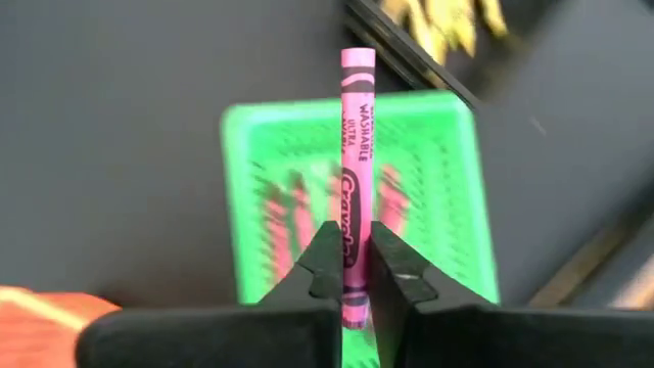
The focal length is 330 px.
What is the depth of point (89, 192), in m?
0.189
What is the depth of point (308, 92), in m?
0.212
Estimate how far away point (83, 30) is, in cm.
19.6
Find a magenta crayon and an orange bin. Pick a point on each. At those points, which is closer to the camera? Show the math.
Magenta crayon: pixel (358, 57), depth: about 8.8 cm
Orange bin: pixel (33, 328), depth: about 14.6 cm
Comparison: 8.8 < 14.6
Closer to the camera: magenta crayon
